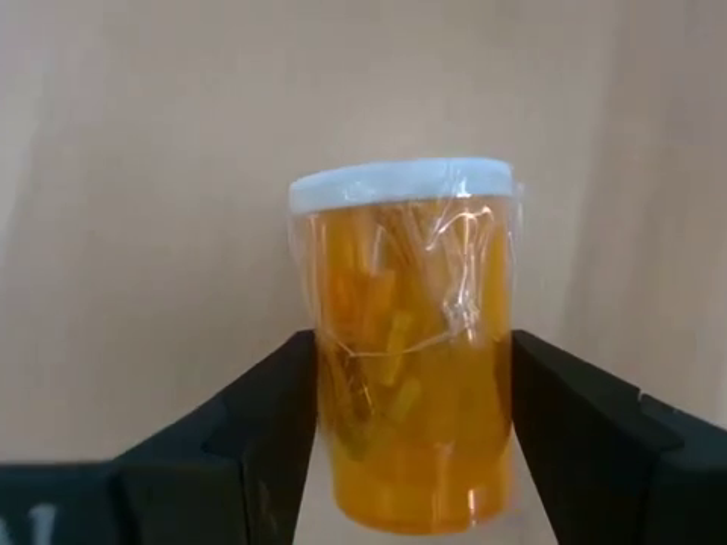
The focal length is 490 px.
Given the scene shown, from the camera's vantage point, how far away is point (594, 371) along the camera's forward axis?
0.082 m

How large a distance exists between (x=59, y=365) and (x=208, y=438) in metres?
0.058

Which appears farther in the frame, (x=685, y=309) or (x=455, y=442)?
(x=685, y=309)

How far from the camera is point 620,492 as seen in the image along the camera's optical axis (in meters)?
0.065

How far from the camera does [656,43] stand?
0.364 feet

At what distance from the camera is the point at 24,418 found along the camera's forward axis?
10.0 centimetres

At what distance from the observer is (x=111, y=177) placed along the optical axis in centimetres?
9.9

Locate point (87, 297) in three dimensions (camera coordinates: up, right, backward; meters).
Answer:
(-0.005, -0.056, -0.100)

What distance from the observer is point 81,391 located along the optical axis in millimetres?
101

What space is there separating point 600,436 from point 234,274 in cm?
7.3

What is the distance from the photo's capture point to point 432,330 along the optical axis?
8.7cm

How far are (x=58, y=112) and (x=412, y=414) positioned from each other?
0.091 m

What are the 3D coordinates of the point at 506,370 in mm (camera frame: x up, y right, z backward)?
(-19, 27, -93)

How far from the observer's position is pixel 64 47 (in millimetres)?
97

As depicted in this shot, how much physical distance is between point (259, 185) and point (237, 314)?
1.07 inches

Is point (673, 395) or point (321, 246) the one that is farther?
point (673, 395)

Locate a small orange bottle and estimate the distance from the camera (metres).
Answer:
(403, 347), 0.087 metres
